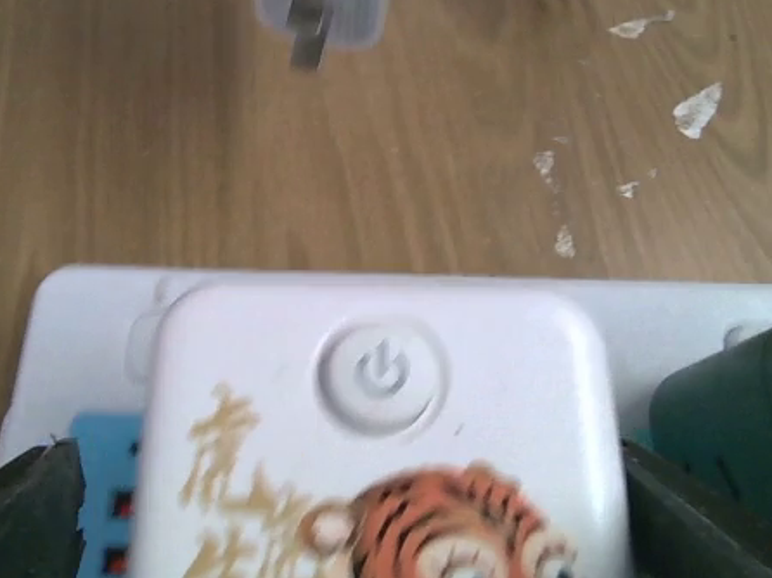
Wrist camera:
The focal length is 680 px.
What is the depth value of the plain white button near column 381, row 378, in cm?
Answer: 7.9 centimeters.
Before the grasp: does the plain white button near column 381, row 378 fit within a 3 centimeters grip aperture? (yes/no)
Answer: Yes.
